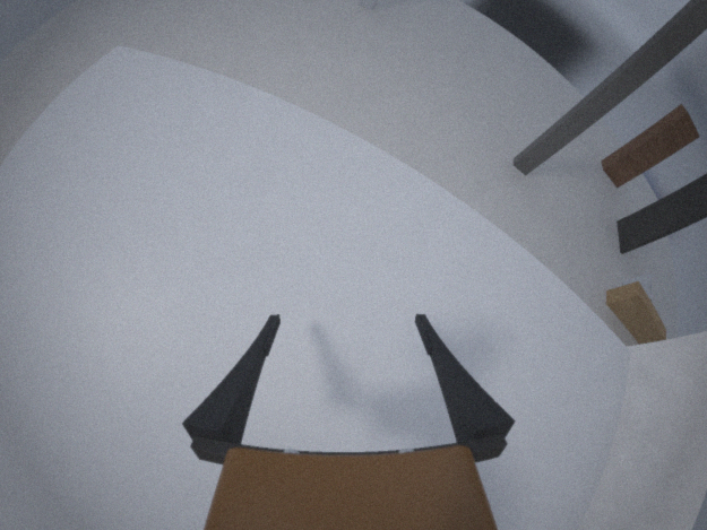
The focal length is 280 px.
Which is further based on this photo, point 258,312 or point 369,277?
point 369,277

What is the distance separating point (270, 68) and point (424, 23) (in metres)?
1.578

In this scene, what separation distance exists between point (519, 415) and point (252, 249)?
306 millimetres

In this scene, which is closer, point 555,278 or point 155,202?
point 155,202

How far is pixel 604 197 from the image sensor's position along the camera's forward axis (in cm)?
163.3

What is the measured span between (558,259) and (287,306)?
1.484m

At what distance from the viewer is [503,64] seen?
1.782 m

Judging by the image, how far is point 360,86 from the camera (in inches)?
44.89

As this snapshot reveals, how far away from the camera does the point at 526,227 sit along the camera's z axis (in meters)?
1.160

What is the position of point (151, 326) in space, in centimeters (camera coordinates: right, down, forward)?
(-15.4, 4.7, 16.9)

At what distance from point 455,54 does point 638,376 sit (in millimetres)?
2182

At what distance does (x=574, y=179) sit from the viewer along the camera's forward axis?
1.496 metres

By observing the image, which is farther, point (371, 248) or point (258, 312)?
point (371, 248)

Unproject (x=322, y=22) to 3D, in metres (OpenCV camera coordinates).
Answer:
(-0.196, -1.549, 1.284)

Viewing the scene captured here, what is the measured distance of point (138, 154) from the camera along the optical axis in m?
0.200

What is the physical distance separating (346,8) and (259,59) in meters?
1.037

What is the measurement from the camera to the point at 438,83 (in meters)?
1.328

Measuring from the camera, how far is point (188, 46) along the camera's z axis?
3.227ft

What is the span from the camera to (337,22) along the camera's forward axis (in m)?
1.320

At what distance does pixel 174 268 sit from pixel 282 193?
109 mm

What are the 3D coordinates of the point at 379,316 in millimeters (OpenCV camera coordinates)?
(21, 42, 218)
